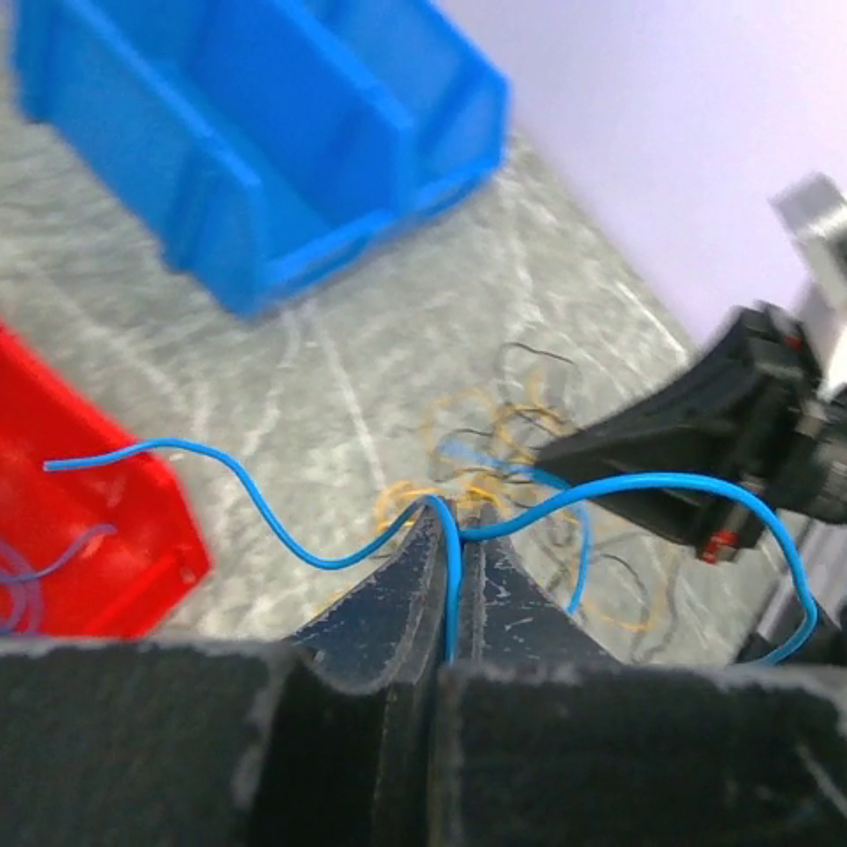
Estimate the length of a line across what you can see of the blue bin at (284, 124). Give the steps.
True span ~ 33.0 cm
Opposite edges: (82, 157), (503, 157)
Span in pixels = 503 - 82 = 421 px
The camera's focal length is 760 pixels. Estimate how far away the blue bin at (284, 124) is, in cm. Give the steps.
Distance from the camera = focal length * true span / span in pixels = 760 * 33.0 / 421 = 59.6 cm
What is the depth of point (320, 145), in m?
0.562
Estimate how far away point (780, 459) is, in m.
0.309
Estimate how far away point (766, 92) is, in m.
0.702
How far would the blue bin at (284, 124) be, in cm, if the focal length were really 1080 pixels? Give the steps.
Distance from the camera = focal length * true span / span in pixels = 1080 * 33.0 / 421 = 84.7 cm
